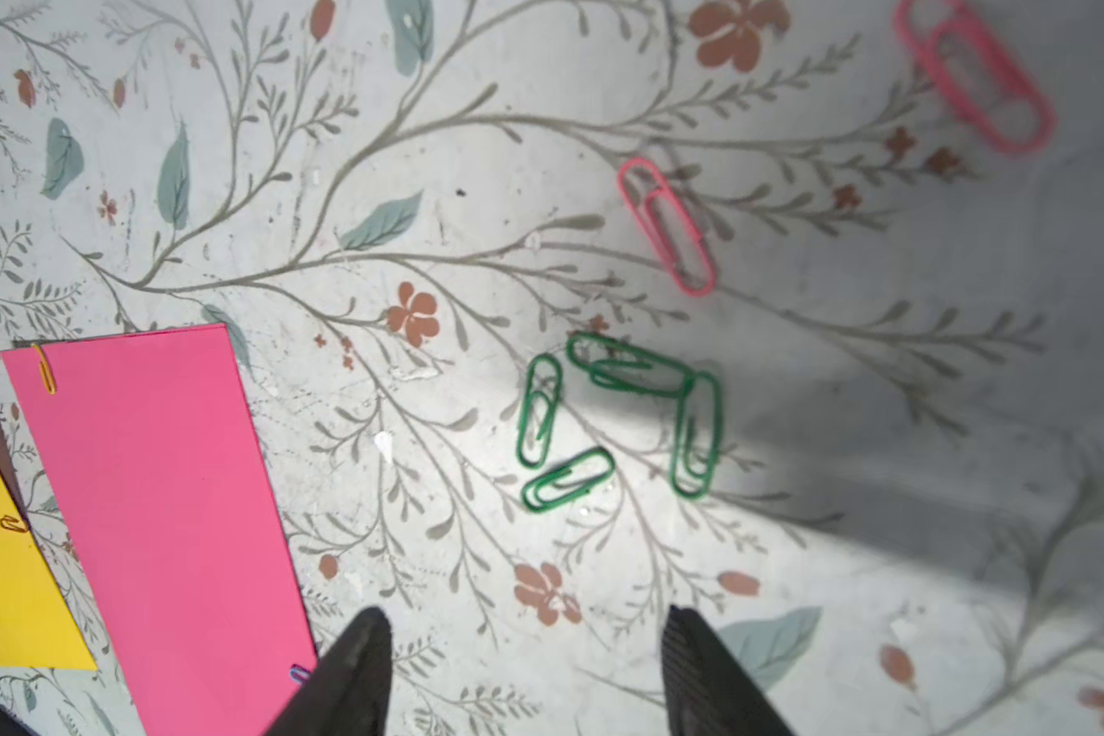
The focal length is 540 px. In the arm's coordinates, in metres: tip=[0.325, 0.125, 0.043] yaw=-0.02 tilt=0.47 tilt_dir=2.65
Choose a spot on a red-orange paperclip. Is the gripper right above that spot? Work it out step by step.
Red-orange paperclip: pixel (644, 212)
Where the gripper would land: (600, 525)
Gap right in the image: about 0.007 m
Gap up in the image: about 0.068 m
Image right, in the arm's axes = (cos(yaw), sin(yaw)) = (cos(-0.02), sin(-0.02)) = (1.000, -0.020)
Image up, in the arm's axes = (-sin(yaw), cos(yaw)) = (0.020, 1.000)
Move = gap right * image right + gap up * image up = 0.007 * (1.000, -0.020) + 0.068 * (0.020, 1.000) = (0.008, 0.068) m
Goal = tip + move = (0.325, 0.125) + (0.008, 0.068) = (0.333, 0.193) m
Distance to move = sqrt(0.008^2 + 0.068^2) = 0.068 m
Lined up (within 0.02 m)? 0.068 >= 0.02, so no
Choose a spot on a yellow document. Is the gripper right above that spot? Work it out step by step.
Yellow document: pixel (23, 616)
Where the gripper would land: (600, 525)
Gap right in the image: about -0.345 m
Gap up in the image: about -0.156 m
Image right, in the arm's axes = (cos(yaw), sin(yaw)) = (cos(-0.02), sin(-0.02)) = (1.000, -0.020)
Image up, in the arm's axes = (-sin(yaw), cos(yaw)) = (0.020, 1.000)
Move = gap right * image right + gap up * image up = -0.345 * (1.000, -0.020) + (-0.156) * (0.020, 1.000) = (-0.348, -0.149) m
Goal = tip + move = (0.325, 0.125) + (-0.348, -0.149) = (-0.023, -0.024) m
Distance to move = sqrt((-0.348)^2 + (-0.149)^2) = 0.379 m
Lined up (within 0.02 m)? 0.379 >= 0.02, so no
